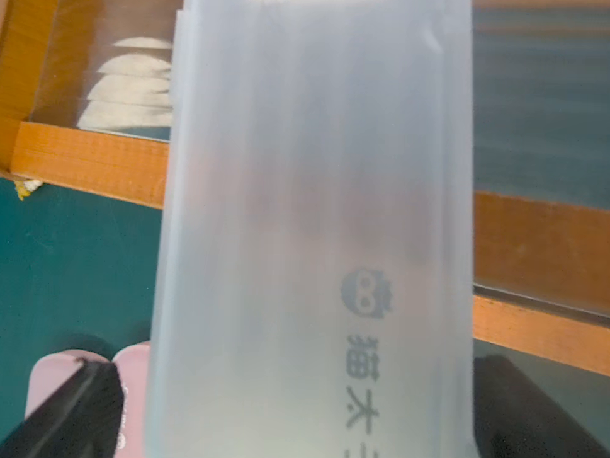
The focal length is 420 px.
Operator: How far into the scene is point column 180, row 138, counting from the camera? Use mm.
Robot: That's 106 millimetres.
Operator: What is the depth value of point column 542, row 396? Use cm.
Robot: Close to 8.6 centimetres.
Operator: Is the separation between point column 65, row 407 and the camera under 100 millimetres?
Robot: Yes
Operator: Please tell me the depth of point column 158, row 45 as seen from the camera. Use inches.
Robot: I'd say 5.5 inches.
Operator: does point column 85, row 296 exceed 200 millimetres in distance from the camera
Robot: Yes
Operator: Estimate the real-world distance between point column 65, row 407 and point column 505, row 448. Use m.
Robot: They're about 0.084 metres apart.
